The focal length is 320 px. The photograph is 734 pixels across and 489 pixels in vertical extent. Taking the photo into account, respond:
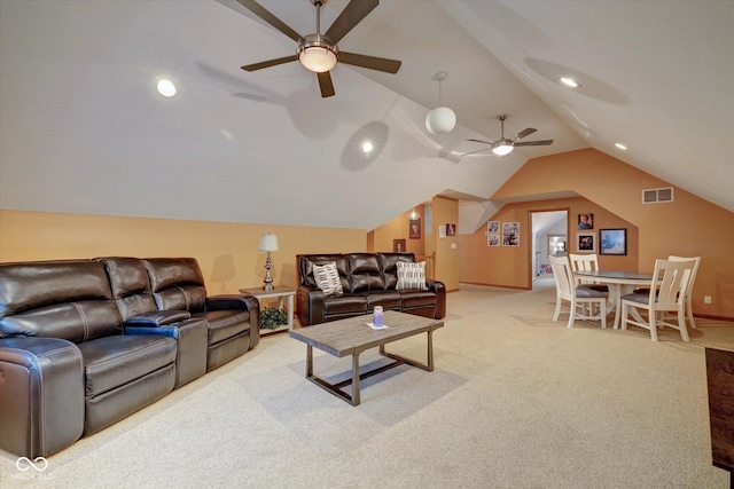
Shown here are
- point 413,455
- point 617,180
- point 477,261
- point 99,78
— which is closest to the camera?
point 413,455

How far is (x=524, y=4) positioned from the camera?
182 cm

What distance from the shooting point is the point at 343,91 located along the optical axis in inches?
140

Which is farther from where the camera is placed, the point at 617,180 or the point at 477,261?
the point at 477,261

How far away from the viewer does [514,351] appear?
3.42 meters

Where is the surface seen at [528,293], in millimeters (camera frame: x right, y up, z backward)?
(3688, -1129, -7227)

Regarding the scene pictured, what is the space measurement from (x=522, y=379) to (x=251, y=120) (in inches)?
143

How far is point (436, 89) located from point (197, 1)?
268 centimetres

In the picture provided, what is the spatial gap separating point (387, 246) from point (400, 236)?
47cm

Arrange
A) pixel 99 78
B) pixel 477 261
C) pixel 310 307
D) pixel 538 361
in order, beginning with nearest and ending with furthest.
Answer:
pixel 99 78 < pixel 538 361 < pixel 310 307 < pixel 477 261

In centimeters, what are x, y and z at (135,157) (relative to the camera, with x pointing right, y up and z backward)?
(-224, 85, -306)

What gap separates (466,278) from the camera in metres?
8.91

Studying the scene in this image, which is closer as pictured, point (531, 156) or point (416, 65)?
point (416, 65)

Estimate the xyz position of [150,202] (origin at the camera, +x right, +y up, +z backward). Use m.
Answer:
(-2.42, 0.47, -3.53)

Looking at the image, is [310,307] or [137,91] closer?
[137,91]

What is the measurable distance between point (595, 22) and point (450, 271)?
20.2 ft

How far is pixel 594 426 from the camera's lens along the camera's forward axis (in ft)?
6.59

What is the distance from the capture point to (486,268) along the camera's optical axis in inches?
333

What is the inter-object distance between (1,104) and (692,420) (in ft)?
17.4

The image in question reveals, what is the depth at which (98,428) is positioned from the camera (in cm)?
194

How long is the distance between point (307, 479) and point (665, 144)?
416 cm

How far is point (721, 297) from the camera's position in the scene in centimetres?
488

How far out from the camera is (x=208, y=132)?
324 centimetres
